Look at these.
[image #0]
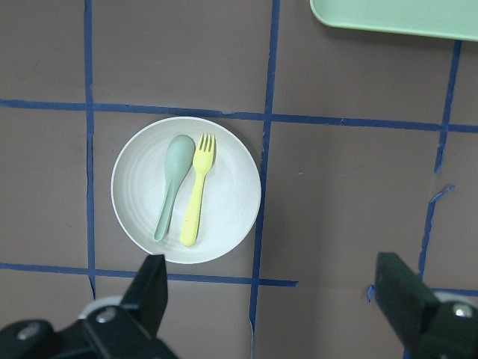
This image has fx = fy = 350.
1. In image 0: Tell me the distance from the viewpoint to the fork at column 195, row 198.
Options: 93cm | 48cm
48cm
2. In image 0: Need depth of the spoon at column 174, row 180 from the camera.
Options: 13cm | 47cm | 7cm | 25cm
47cm
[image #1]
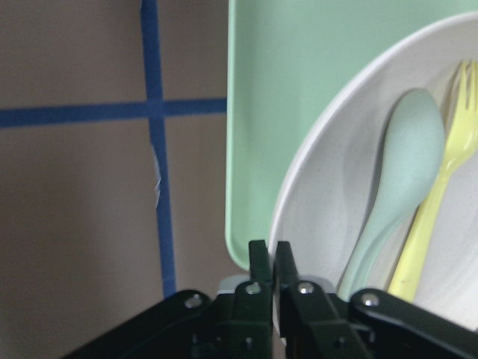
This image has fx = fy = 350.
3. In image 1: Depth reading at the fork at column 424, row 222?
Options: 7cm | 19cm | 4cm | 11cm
19cm
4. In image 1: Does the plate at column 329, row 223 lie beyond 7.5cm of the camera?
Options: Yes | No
Yes
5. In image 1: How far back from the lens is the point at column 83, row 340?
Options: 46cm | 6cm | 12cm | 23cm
23cm
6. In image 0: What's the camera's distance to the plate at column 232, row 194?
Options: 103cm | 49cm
49cm
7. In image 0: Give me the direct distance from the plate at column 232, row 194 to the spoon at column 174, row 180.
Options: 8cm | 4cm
8cm
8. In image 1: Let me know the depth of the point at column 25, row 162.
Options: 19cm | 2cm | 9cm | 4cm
19cm
